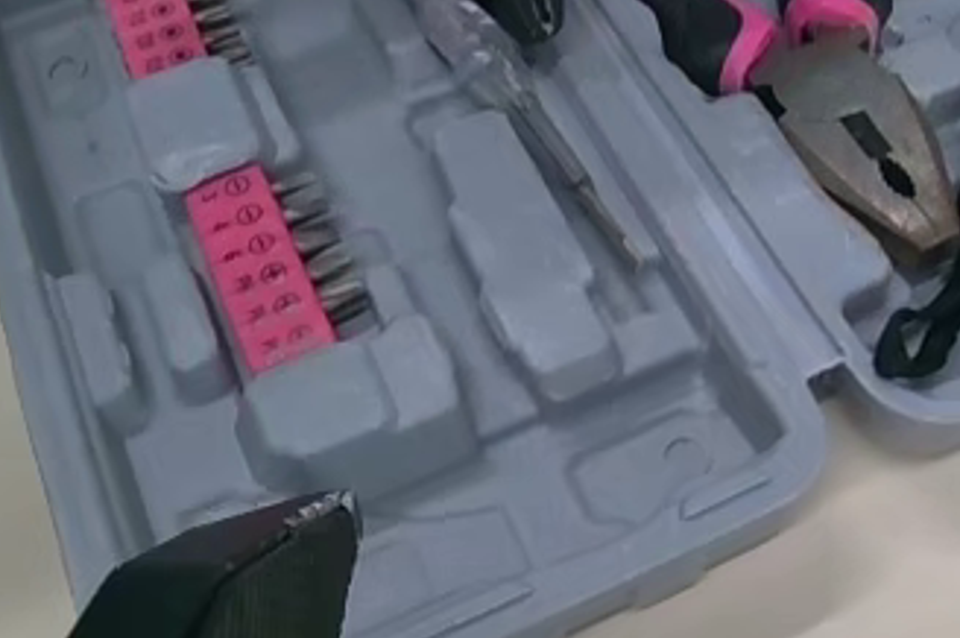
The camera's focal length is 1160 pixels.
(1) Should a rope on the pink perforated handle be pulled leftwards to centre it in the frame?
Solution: no
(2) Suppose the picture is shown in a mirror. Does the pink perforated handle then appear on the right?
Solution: yes
